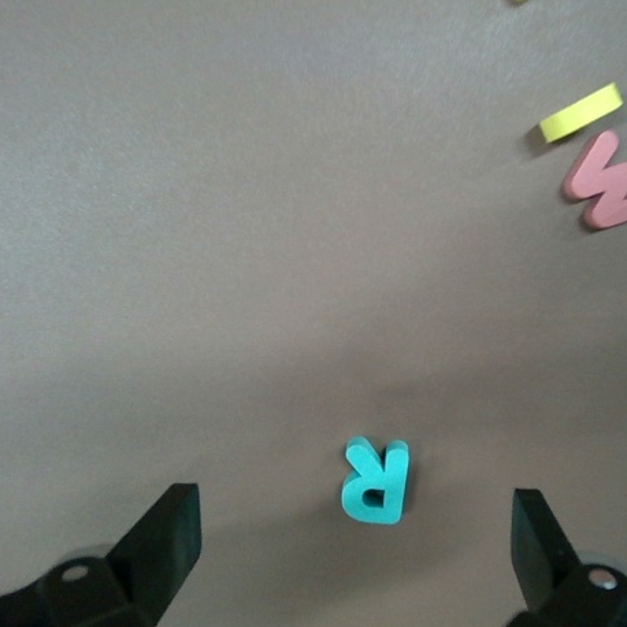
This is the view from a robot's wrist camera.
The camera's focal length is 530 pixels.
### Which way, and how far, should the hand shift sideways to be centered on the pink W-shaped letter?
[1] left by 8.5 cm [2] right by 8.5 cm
2

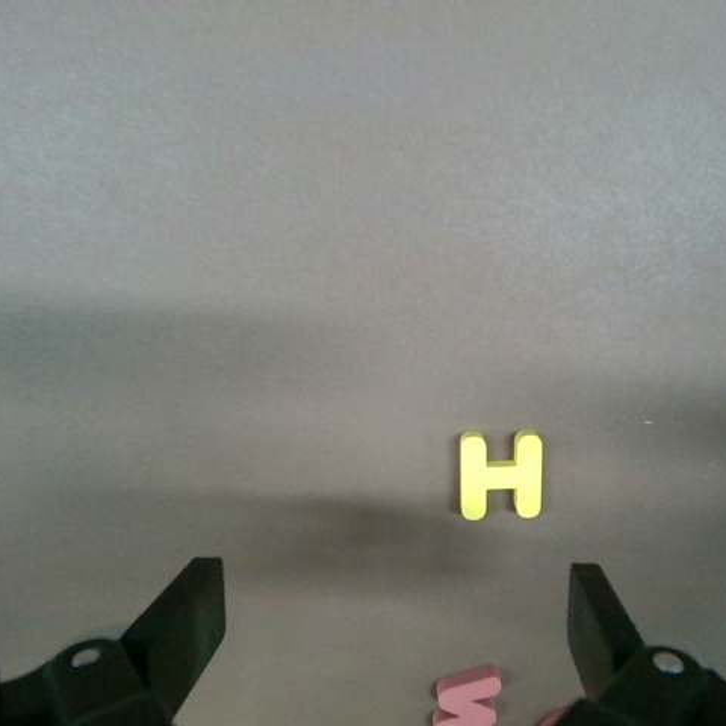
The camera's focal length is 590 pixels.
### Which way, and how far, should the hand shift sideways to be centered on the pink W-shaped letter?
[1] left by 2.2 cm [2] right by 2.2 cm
2

